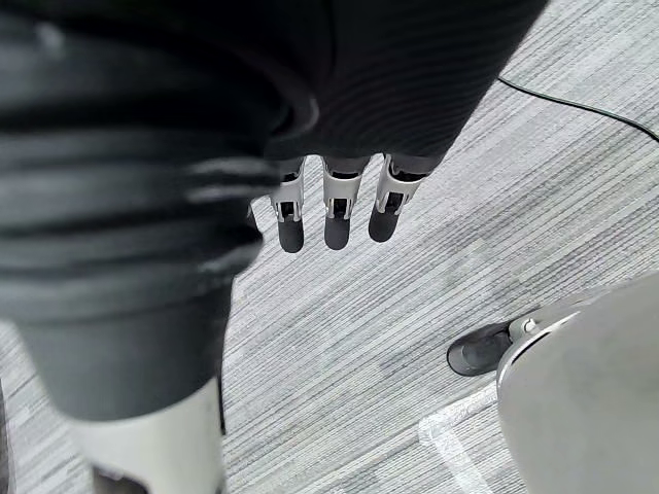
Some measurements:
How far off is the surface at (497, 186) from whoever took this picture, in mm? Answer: Roughly 516 millimetres.
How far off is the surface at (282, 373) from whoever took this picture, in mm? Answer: Roughly 626 millimetres.
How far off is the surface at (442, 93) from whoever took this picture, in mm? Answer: Roughly 63 millimetres.
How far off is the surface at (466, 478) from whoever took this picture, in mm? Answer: Roughly 493 millimetres.
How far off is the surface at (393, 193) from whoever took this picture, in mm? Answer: Roughly 142 millimetres.
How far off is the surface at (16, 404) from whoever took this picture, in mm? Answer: Roughly 860 millimetres.
